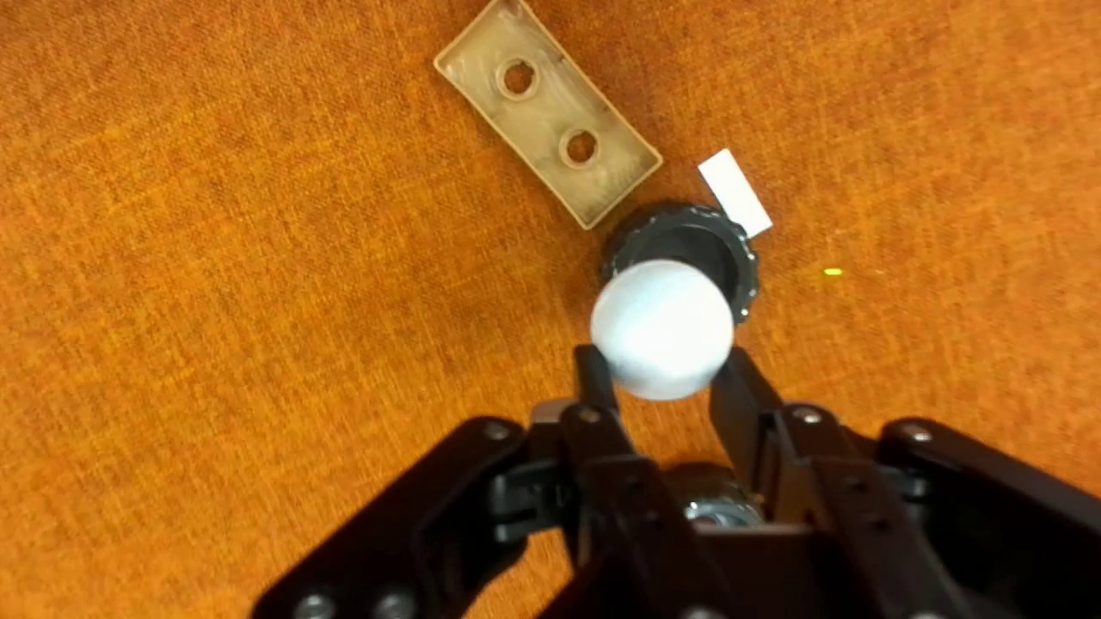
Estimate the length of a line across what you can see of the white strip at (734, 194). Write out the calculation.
Actual span ≈ 3.8 cm
Edge pixels: (712, 156), (758, 234)
Span in the image = √((758 - 712)² + (234 - 156)²) = 91 px
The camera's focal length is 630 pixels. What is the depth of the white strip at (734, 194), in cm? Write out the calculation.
Depth = focal length × actual span / span in the image = 630 × 3.8 / 91 = 26.3 cm
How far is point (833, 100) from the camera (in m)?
0.26
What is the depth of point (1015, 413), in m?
0.29
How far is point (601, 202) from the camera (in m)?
0.26
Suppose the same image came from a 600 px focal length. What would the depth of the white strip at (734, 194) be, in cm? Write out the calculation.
Depth = focal length × actual span / span in the image = 600 × 3.8 / 91 = 25.1 cm
